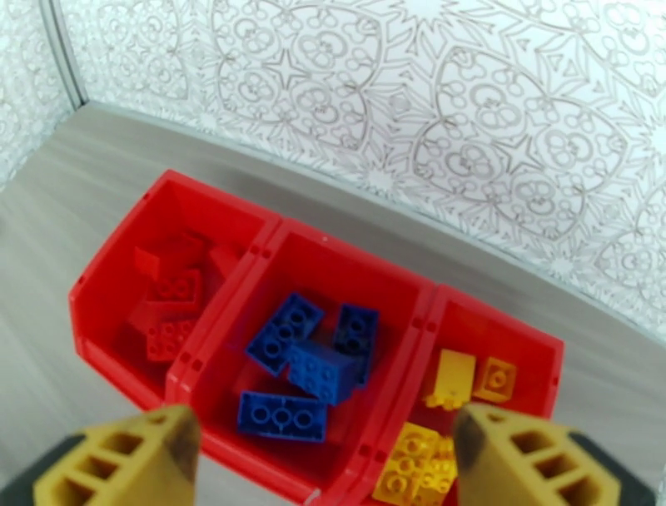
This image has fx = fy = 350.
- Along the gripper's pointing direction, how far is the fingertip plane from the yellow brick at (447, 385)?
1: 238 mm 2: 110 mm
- 2: 110 mm
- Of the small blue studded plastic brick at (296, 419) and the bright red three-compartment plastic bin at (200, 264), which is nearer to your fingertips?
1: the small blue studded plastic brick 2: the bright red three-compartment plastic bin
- 1: the small blue studded plastic brick
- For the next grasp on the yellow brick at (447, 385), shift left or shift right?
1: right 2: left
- 1: right
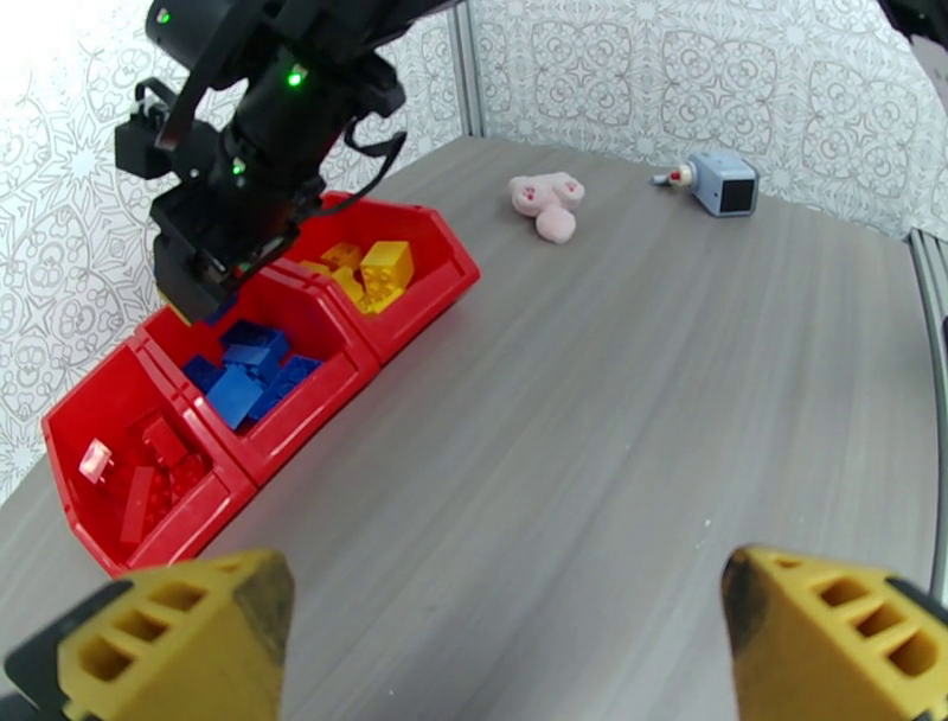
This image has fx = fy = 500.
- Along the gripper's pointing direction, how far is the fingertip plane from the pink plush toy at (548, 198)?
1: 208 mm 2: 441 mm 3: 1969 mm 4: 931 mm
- 2: 441 mm
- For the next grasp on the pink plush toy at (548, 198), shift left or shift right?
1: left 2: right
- 2: right
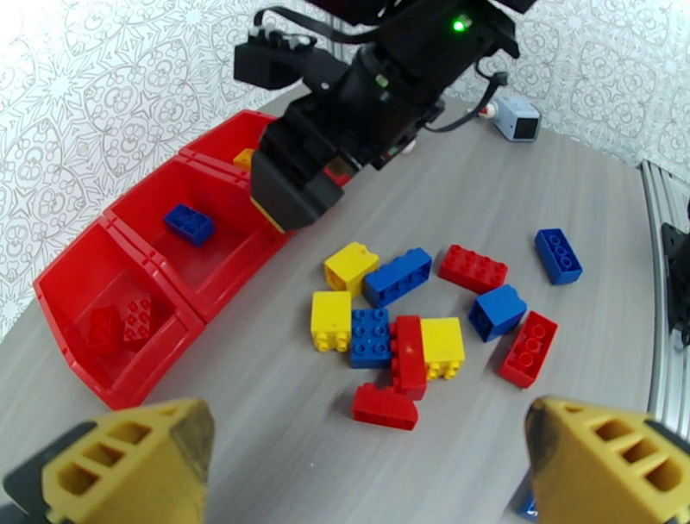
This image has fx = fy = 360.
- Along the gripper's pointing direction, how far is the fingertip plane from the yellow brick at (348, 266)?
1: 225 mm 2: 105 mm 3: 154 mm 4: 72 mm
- 1: 225 mm
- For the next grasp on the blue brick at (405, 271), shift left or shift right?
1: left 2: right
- 2: right
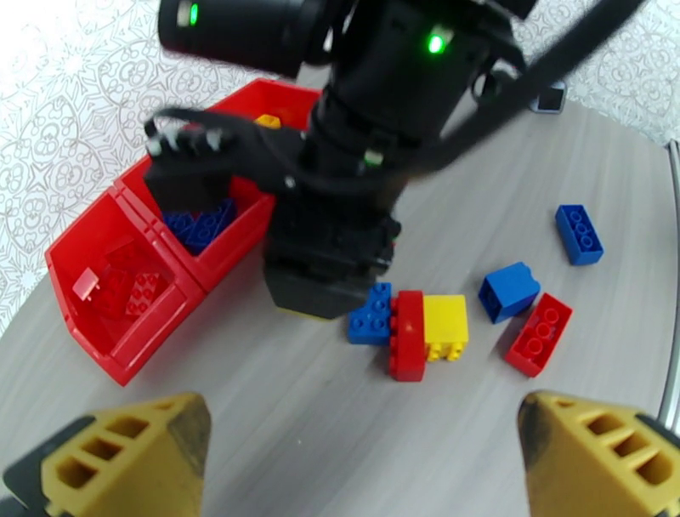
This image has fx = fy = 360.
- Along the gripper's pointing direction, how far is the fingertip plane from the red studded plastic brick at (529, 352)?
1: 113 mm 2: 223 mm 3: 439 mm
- 1: 113 mm
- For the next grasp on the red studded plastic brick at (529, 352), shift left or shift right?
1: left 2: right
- 2: right
